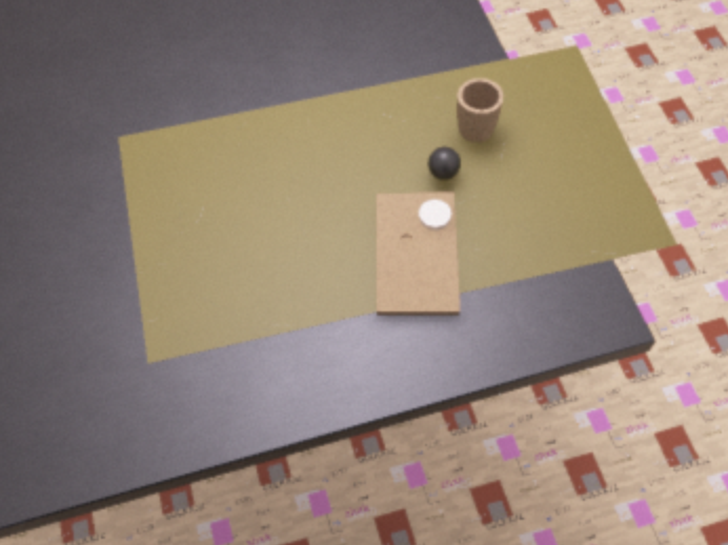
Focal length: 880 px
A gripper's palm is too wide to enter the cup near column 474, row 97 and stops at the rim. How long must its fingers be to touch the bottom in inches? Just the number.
2.2

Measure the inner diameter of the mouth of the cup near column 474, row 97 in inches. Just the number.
1.8

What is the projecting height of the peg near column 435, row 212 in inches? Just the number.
0.4

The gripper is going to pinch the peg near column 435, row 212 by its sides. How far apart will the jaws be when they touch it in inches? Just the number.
1.4

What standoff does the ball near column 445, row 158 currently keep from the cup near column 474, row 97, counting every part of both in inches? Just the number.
1.4

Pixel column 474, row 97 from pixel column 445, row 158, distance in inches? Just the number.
4.1

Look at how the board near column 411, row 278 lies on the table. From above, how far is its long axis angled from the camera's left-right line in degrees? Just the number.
89

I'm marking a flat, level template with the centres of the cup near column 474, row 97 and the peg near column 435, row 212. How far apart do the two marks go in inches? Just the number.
5.9

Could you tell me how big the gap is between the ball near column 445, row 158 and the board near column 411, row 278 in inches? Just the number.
0.7

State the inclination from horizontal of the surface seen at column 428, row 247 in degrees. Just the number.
0

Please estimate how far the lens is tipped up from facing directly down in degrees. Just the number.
30

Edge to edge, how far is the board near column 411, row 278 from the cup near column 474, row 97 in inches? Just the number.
3.3

